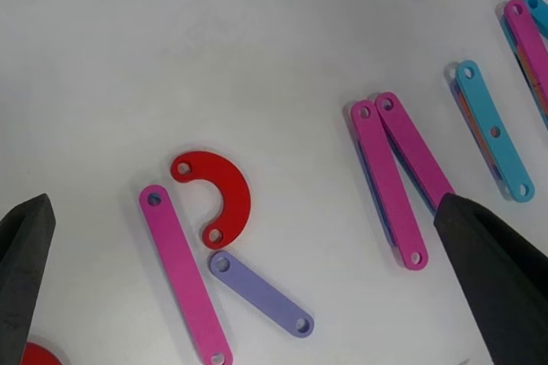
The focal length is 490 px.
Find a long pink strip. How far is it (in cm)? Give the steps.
Pixel: (372, 140)
Edge pixels: (359, 101), (417, 270)
Size in the image = √((417 − 359)² + (270 − 101)²) = 179 px
Physical size ≈ 12.9 cm
Depth = focal length × physical size ÷ size in the image = 490 × 12.9 ÷ 179 = 35.3 cm
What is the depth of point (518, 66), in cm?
39.9
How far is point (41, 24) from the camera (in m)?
0.33
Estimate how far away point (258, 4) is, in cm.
35.8
